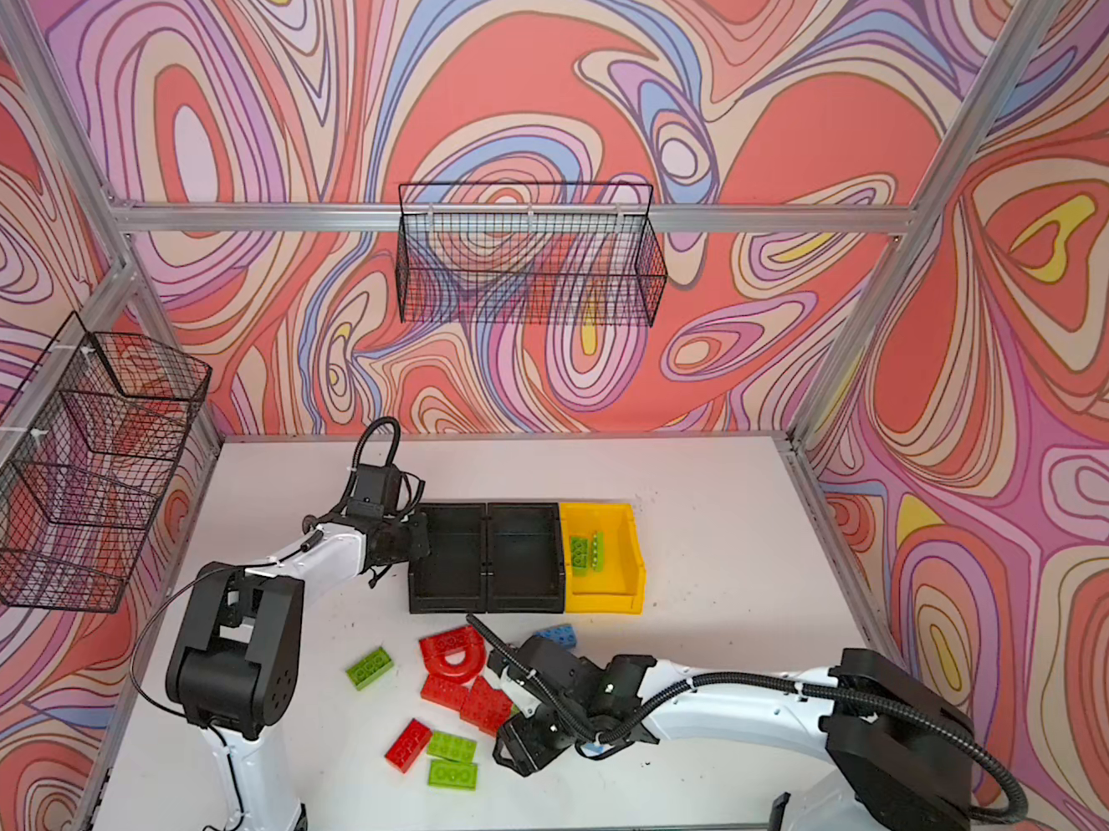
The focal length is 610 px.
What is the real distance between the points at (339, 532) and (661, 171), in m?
0.710
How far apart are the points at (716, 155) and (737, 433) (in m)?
0.568
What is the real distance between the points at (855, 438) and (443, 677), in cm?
84.9
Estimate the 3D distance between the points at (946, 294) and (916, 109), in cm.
25.5
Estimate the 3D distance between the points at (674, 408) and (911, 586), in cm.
51.4
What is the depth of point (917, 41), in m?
0.787
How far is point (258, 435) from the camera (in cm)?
127.1
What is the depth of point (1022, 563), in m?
0.752
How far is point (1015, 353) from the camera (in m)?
0.769
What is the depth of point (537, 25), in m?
0.781
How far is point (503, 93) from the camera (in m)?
0.835
